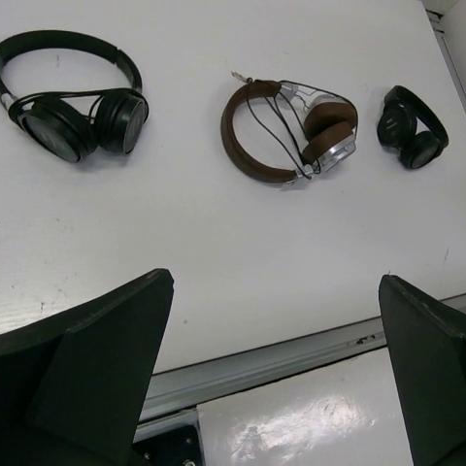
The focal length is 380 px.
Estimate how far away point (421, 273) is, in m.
0.623
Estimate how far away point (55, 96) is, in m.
0.379
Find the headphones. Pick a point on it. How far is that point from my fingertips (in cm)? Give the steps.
Where the fingertips would meet: pixel (273, 279), depth ≈ 14.9 cm
Headphones: pixel (70, 133), depth ≈ 36.4 cm
Ahead = object depth - fingertip depth = 36.4 - 14.9 = 21.5 cm
Right of the fingertips ≈ -20.5 cm
Down from the fingertips ≈ -11.6 cm
Straight-line distance = sqrt(ahead^2 + right^2 + down^2) = sqrt(21.5^2 + (-20.5)^2 + (-11.6)^2) = 31.9 cm
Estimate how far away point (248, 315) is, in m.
0.458
